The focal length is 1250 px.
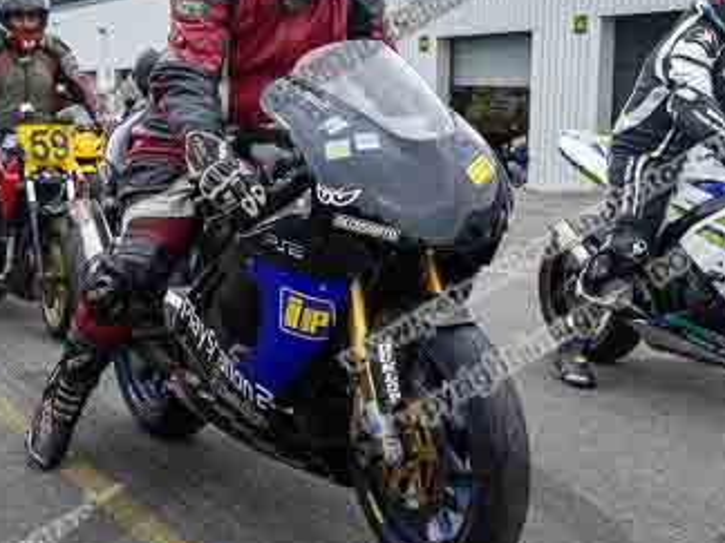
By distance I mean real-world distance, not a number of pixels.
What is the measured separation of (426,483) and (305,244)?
77 centimetres

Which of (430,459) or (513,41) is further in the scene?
(513,41)

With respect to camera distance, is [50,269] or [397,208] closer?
[397,208]

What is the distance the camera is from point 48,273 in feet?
24.9

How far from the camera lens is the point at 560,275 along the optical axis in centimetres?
699

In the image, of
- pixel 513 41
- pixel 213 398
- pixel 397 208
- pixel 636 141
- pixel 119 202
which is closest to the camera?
pixel 397 208

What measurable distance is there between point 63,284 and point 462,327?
4.47m

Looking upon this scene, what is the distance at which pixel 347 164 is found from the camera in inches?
137

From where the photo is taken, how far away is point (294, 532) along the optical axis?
4169mm

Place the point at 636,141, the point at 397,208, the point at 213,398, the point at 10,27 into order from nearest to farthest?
the point at 397,208 < the point at 213,398 < the point at 636,141 < the point at 10,27

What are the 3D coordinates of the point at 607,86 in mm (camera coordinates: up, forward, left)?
(3195, 21386, -4205)

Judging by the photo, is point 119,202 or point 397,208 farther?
point 119,202

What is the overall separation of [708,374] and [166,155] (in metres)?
3.68

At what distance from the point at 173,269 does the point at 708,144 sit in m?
2.76

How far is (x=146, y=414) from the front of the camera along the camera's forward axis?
5.32 meters

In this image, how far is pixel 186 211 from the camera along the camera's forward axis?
4300 mm

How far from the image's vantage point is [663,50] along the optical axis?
6205 millimetres

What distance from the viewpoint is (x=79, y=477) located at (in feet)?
15.8

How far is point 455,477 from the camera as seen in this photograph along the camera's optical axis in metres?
3.57

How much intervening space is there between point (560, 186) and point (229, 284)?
1883cm

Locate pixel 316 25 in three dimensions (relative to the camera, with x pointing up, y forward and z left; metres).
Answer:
(0.85, 4.29, 0.16)

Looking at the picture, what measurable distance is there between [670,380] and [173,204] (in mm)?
3372

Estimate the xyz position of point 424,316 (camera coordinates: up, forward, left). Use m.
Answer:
(-0.12, 3.51, -0.17)
